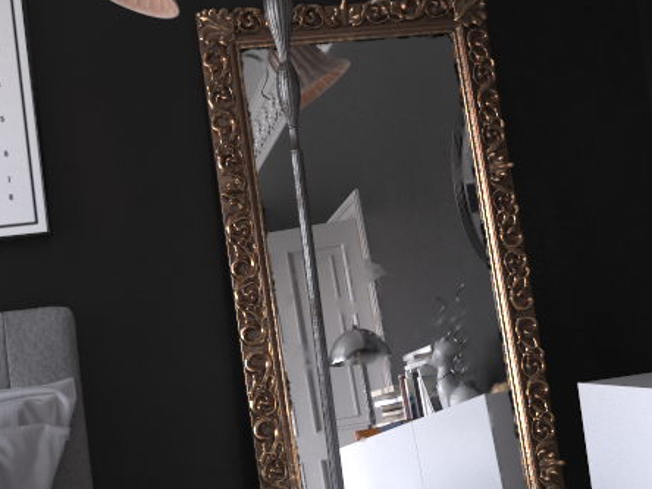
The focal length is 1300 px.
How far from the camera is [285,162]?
13.7 ft

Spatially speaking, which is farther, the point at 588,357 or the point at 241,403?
the point at 588,357

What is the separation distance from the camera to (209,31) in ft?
13.6

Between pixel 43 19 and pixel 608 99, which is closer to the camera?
pixel 43 19

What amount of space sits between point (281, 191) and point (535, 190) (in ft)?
2.97

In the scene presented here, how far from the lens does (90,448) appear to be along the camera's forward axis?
13.2ft

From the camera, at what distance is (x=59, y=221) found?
4059mm

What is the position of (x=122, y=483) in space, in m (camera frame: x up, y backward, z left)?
(-0.75, -4.05, 0.64)

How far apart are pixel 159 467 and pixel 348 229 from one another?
96 cm

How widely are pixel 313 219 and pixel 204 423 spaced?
74cm

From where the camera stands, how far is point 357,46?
14.1 ft

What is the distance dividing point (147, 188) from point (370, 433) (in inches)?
41.3

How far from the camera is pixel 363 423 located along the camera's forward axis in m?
4.10

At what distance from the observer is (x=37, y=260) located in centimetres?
403

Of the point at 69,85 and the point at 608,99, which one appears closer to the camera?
the point at 69,85

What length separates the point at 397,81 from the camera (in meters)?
4.32

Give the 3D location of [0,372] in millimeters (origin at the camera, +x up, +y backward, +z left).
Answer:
(-377, -3816, 961)

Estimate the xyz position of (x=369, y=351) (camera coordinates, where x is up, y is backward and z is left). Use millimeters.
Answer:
(-340, -4148, -136)

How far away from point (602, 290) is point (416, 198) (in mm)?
756

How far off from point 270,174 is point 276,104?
0.75 ft

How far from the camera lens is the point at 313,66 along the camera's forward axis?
4.25m
